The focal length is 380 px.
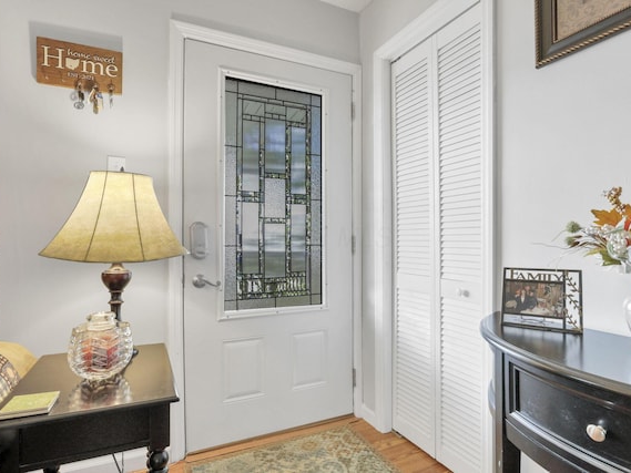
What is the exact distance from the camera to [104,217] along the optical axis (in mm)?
1353

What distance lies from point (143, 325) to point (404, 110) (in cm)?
180

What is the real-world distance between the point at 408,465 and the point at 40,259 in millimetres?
2003

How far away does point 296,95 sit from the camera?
2.27 m

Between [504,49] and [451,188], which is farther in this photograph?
[451,188]

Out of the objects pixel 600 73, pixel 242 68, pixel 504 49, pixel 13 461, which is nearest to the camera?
pixel 13 461

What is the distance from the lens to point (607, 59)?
1.14 m

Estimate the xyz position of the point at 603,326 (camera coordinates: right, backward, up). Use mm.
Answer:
(878, -1144, -274)

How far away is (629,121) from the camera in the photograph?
42.8 inches

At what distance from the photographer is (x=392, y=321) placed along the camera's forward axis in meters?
2.22

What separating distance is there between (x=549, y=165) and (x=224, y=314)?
5.44ft

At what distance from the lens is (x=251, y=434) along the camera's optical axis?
2.12 m

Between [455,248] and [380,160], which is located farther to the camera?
[380,160]

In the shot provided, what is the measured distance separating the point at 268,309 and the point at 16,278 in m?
1.19

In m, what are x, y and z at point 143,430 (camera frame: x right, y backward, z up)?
(-0.50, -1.11, -0.56)

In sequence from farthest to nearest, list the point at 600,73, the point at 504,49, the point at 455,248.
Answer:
the point at 455,248, the point at 504,49, the point at 600,73

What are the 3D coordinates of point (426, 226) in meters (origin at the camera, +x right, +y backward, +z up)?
(0.57, -1.96, 0.05)

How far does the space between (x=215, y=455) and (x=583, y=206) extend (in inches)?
79.3

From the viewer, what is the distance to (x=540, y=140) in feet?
4.44

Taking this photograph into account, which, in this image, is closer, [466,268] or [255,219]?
[466,268]

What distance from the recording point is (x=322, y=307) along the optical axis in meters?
2.32

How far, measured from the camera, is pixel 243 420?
211 centimetres

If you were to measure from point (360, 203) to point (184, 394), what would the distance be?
1.48m
